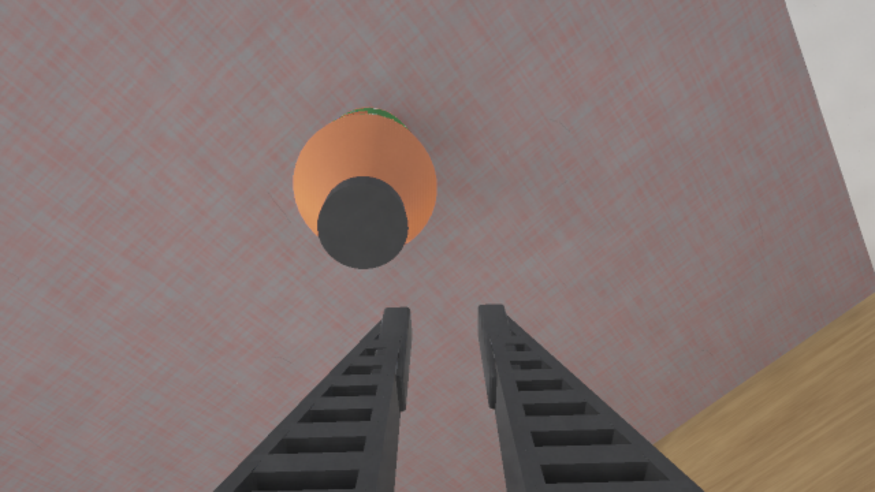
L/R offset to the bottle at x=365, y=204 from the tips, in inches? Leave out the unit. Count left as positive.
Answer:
1.0
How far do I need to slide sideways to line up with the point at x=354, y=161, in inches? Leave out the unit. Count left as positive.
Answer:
1.3
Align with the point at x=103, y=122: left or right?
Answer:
left
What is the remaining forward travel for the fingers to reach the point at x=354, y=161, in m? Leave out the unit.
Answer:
0.057
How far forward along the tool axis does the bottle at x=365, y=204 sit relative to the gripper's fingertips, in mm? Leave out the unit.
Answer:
29
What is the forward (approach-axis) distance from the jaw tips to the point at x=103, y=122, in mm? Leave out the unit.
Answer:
188
